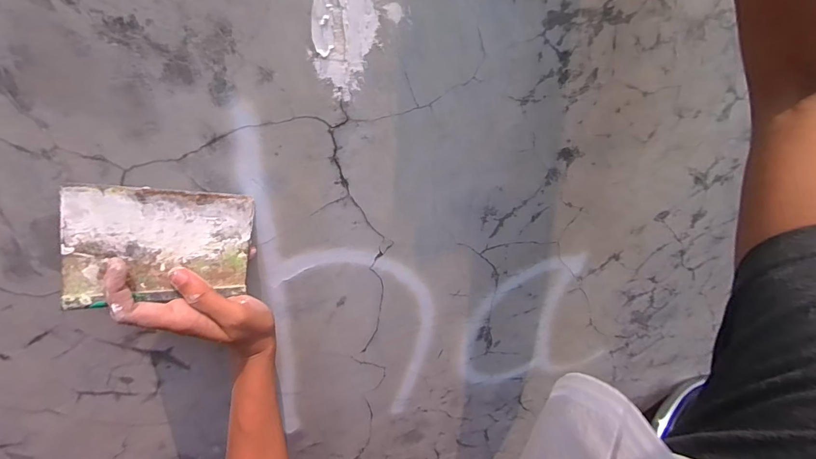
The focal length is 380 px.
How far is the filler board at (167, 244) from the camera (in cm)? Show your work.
Edge pixels: (59, 247), (250, 247)
Physical size ≈ 14.2 cm
Size in the image = 250 − 59 = 191 px
Distance = focal length × physical size / size in the image = 380 × 14.2 / 191 = 28.3 cm
